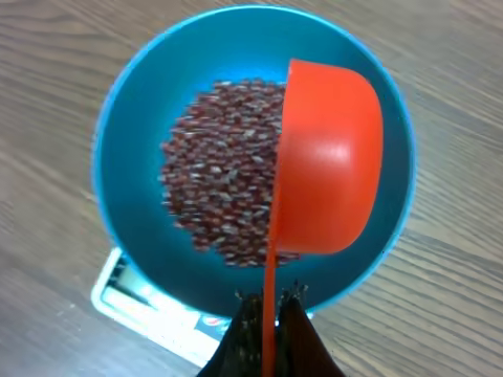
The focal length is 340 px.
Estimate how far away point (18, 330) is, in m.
0.266
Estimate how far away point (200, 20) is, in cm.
18.1
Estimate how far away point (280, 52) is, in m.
0.212
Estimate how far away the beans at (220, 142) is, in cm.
22.8
